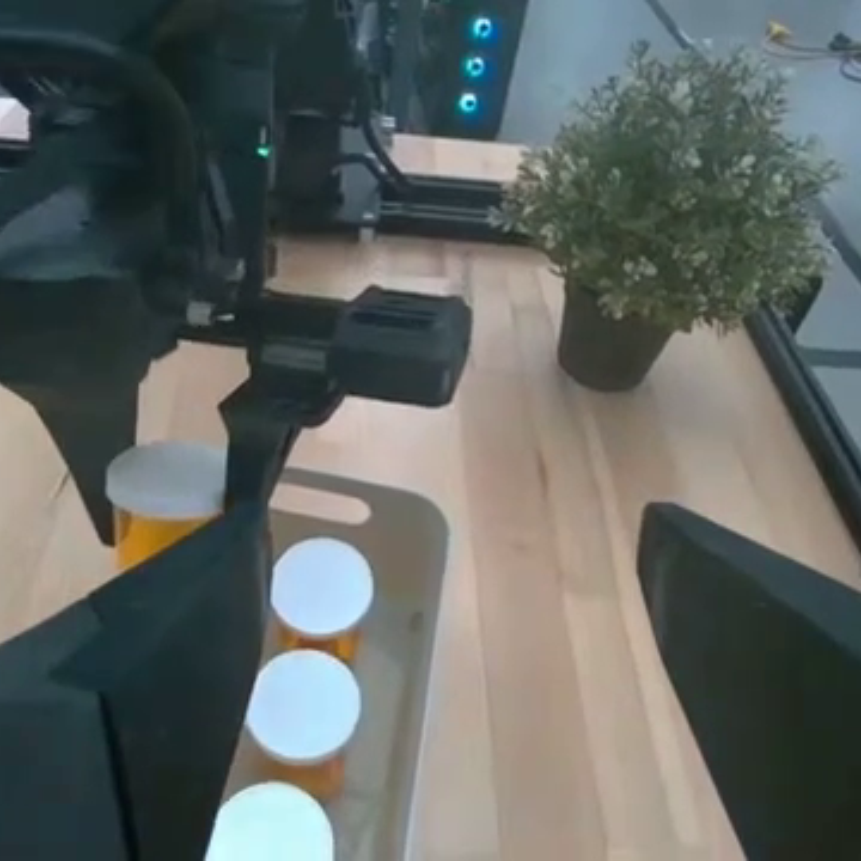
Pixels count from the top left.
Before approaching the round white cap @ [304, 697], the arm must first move 4 cm to the left and 14 cm down.
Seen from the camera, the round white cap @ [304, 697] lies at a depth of 30 cm.
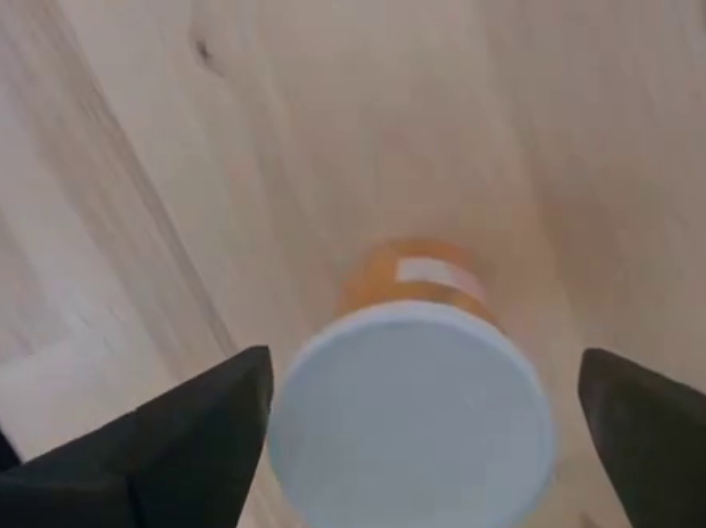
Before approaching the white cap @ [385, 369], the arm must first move 1 cm to the left and 2 cm up.
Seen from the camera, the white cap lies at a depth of 7 cm.
